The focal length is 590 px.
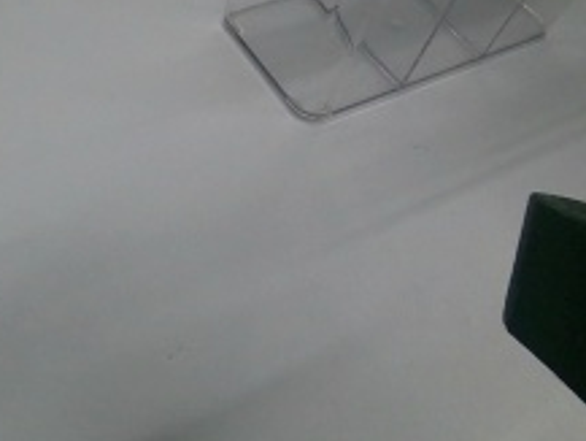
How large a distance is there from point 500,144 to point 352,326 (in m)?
0.094

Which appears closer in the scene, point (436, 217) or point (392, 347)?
point (392, 347)

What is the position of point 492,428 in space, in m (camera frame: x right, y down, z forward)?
(0.050, 0.054, 0.163)

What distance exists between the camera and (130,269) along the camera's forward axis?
158 mm

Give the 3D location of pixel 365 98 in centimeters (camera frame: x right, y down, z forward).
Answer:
(2.5, -4.3, 21.5)

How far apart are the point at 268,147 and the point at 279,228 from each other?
31 mm

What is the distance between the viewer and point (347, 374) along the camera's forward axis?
0.525ft

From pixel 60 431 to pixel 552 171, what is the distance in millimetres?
179

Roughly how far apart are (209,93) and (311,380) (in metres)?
0.101

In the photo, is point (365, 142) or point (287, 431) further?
point (365, 142)

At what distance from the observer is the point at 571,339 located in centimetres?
9.2

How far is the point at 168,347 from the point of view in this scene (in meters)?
0.150

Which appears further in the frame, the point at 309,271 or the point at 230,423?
the point at 309,271

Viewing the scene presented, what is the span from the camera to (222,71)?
0.677 feet

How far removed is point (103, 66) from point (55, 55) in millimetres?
17

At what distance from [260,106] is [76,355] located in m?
0.104

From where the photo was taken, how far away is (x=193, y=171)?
0.181 metres

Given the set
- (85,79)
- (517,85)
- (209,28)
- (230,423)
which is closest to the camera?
(230,423)

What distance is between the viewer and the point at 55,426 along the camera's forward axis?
13.2 centimetres

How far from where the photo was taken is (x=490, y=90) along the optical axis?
23.4 centimetres

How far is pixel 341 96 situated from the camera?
210mm

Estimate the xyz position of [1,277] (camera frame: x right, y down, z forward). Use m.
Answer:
(-0.078, 0.015, 0.147)

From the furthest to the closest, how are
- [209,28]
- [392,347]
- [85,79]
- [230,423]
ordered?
[209,28] → [85,79] → [392,347] → [230,423]
